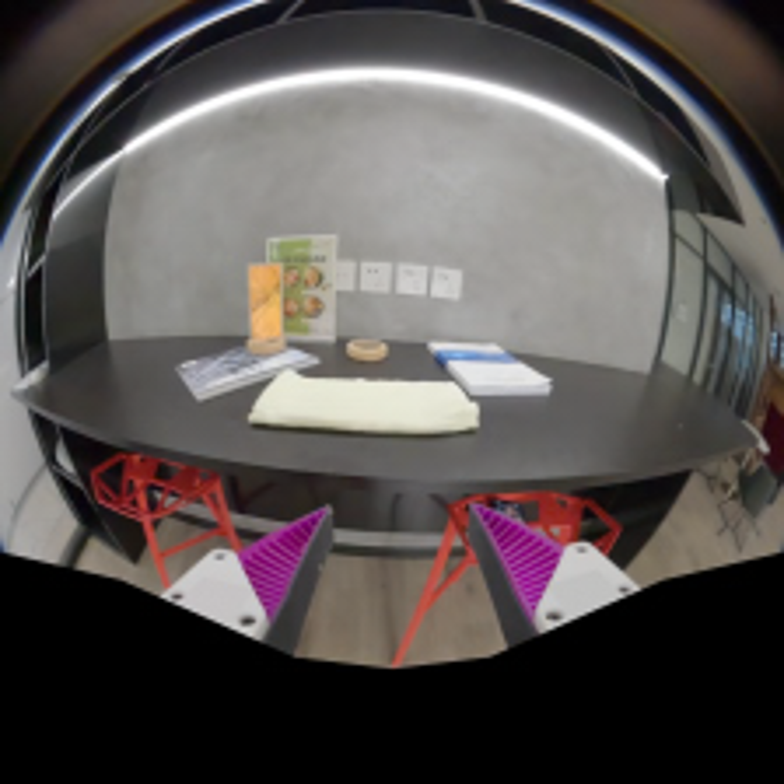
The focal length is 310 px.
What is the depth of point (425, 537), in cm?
134.7
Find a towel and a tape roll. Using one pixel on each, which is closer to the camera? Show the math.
Towel: pixel (288, 400), depth: about 51.0 cm
Tape roll: pixel (358, 348), depth: about 79.0 cm
Comparison: 51.0 < 79.0
Answer: towel
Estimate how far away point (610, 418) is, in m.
0.55
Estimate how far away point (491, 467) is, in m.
0.40
